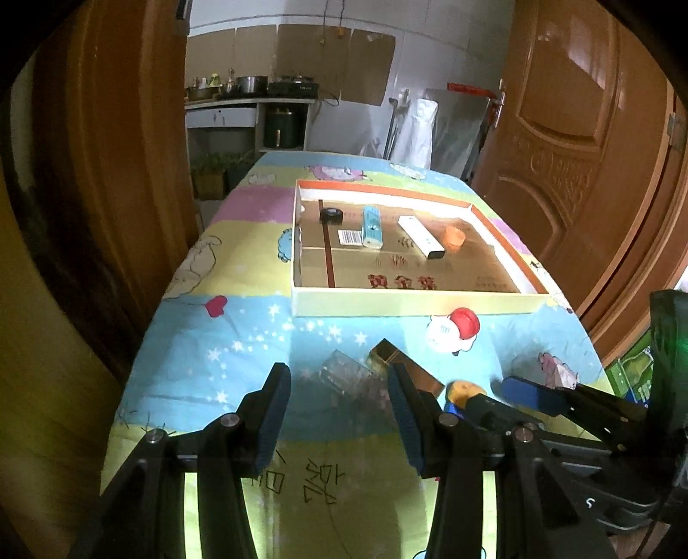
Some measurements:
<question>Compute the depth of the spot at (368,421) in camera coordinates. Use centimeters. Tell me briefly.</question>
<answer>In camera coordinates, the spot at (368,421) has a depth of 16.4 centimeters.</answer>
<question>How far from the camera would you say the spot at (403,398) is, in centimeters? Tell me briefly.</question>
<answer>In camera coordinates, the spot at (403,398) has a depth of 9.3 centimeters.</answer>
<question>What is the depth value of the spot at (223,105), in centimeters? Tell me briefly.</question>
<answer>Looking through the camera, the spot at (223,105) is about 120.1 centimeters away.</answer>
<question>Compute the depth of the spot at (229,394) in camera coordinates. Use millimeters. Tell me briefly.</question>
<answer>The distance from the camera to the spot at (229,394) is 160 millimeters.</answer>
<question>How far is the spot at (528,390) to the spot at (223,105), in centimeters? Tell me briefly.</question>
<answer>The real-world distance between the spot at (528,390) and the spot at (223,105) is approximately 187.6 centimeters.</answer>
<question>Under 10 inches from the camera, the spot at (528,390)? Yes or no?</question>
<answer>yes</answer>
